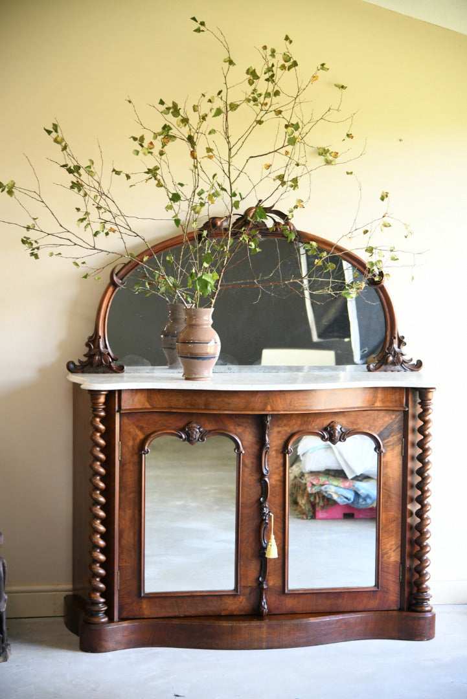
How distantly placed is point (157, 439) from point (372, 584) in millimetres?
1009

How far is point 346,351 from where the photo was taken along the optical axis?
291 centimetres

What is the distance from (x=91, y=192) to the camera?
2787 millimetres

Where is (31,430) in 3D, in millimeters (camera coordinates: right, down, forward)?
(-847, 338, 2797)

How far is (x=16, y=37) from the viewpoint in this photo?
273 cm

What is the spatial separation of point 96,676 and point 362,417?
4.31 feet

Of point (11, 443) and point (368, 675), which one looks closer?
point (368, 675)

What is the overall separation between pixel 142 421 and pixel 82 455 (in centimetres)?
42

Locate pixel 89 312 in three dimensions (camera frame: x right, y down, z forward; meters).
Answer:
(-0.61, -0.15, 2.81)

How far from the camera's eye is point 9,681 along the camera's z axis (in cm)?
224

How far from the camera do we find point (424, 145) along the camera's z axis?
2990mm

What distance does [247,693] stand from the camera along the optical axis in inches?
86.6

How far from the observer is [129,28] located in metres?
2.80

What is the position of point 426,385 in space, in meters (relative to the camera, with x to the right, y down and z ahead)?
(0.73, 0.14, 2.53)

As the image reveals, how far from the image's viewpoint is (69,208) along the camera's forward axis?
9.16 ft

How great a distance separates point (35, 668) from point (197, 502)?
798 millimetres

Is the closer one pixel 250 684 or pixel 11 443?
pixel 250 684

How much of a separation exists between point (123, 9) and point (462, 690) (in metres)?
2.91

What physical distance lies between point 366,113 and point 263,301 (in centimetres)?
96

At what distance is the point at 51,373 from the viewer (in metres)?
2.80

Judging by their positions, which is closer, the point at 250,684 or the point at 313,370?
the point at 250,684
